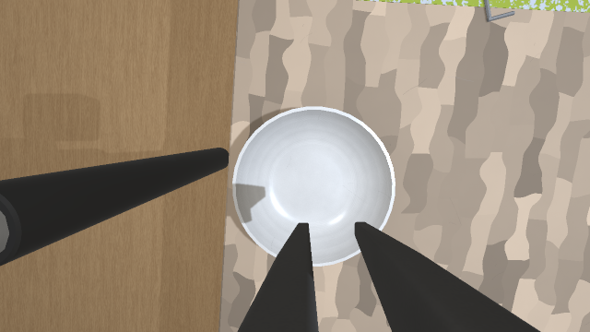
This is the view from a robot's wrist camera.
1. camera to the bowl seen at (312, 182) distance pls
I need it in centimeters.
~28.7 cm
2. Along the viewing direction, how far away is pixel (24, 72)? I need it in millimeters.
~1111 mm
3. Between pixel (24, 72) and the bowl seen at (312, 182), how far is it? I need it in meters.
~1.429 m
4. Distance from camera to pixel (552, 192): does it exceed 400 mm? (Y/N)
N
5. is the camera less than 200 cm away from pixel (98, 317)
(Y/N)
Y
